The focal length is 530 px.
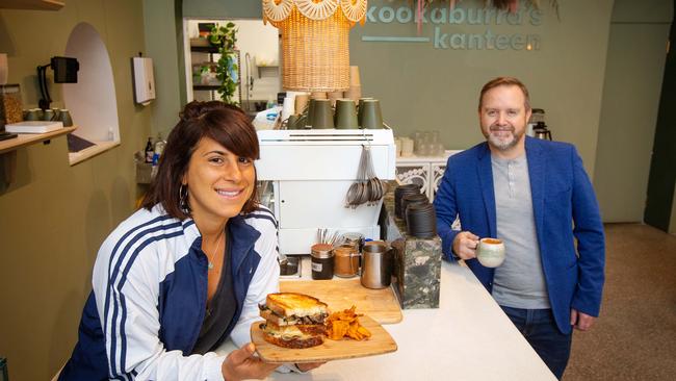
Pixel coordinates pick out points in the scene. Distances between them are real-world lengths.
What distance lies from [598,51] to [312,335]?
194 inches

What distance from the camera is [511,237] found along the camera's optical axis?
2129 millimetres

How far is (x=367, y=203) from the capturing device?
2248 mm

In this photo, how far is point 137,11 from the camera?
4516 mm

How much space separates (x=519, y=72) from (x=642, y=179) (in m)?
2.01

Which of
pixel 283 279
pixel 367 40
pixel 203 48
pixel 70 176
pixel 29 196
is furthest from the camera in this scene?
pixel 203 48

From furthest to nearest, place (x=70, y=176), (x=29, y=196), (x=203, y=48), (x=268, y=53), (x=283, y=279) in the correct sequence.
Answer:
(x=268, y=53)
(x=203, y=48)
(x=70, y=176)
(x=29, y=196)
(x=283, y=279)

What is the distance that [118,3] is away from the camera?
4.01 metres

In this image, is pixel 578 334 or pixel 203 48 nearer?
pixel 578 334

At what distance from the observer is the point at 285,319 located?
4.43 ft

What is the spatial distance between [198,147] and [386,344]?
70 centimetres

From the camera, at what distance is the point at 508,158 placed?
2168 millimetres

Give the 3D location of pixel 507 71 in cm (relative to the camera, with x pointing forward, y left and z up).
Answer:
(514, -164, 116)

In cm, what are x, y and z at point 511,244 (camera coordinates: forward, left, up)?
(213, -70, -22)

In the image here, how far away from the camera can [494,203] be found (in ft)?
7.01

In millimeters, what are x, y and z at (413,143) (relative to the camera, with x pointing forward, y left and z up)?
(5062, -721, 453)

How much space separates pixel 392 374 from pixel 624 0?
533 centimetres

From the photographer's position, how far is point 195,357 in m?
1.35

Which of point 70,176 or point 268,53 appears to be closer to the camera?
point 70,176

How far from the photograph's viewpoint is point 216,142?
4.45 ft

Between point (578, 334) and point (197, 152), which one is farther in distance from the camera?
point (578, 334)

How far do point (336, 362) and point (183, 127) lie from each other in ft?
2.63

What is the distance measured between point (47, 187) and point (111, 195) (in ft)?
3.38
